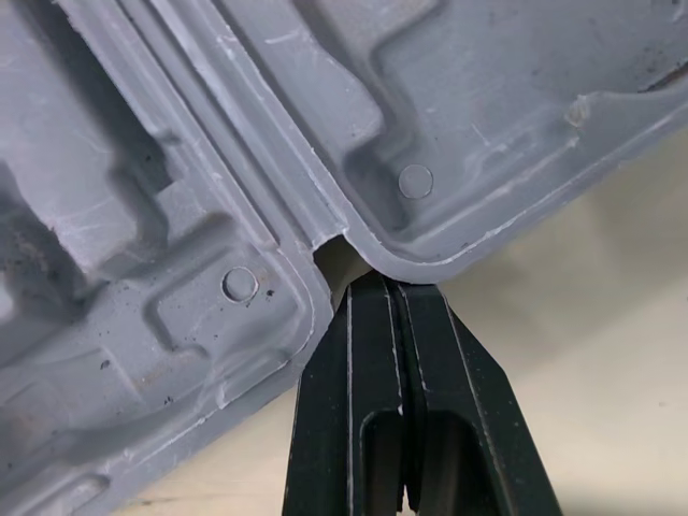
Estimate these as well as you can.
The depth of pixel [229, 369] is 3.8 in.
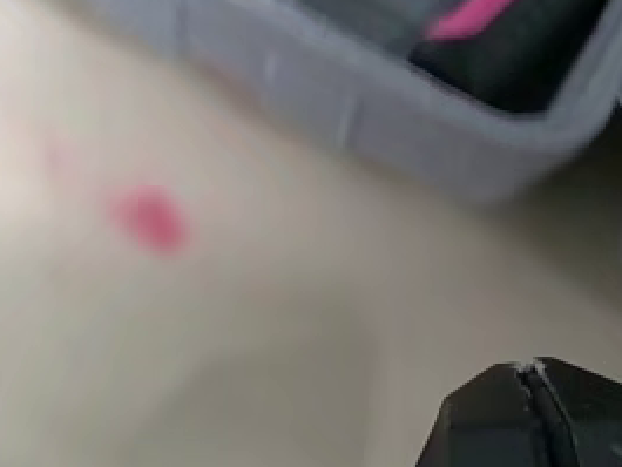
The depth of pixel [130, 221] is 4.7 in.
